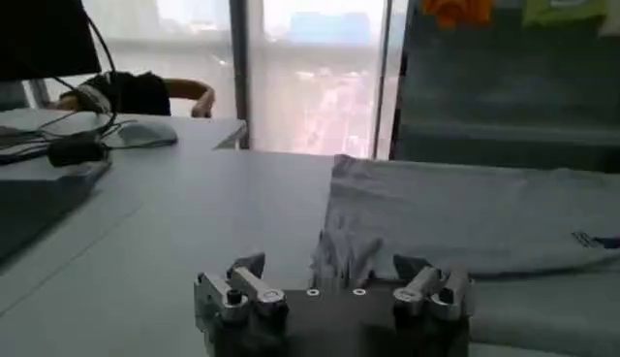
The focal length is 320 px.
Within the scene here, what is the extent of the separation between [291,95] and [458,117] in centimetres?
84.3

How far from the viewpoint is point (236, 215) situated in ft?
1.147

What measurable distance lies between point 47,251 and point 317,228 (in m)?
0.247

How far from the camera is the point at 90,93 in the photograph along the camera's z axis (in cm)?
131.4

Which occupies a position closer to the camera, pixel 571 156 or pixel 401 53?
pixel 401 53

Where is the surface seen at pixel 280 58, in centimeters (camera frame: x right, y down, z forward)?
(-15.0, -60.3, 155.5)

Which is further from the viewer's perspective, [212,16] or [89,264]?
[212,16]

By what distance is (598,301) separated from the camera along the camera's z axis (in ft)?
0.803

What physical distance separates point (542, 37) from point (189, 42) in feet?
5.077

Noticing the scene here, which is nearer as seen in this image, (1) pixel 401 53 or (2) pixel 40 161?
(2) pixel 40 161

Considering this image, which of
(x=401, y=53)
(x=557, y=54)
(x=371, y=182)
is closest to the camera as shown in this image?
(x=371, y=182)

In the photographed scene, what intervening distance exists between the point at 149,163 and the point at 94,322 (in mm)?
310

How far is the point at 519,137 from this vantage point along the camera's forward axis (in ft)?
3.148

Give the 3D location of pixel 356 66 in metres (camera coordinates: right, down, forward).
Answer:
(0.211, -0.545, 1.500)

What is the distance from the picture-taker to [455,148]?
4.473ft

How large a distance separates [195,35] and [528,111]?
4.966 feet

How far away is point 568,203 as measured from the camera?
393 millimetres

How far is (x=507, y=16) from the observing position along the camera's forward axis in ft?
2.876

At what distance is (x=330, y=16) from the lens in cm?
143.8

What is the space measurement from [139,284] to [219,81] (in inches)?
61.95

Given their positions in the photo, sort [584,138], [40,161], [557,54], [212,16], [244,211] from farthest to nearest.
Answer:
1. [212,16]
2. [557,54]
3. [584,138]
4. [40,161]
5. [244,211]

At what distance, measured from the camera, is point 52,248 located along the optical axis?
289 millimetres

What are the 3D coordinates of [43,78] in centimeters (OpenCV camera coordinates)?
(-53.6, -20.8, 63.4)
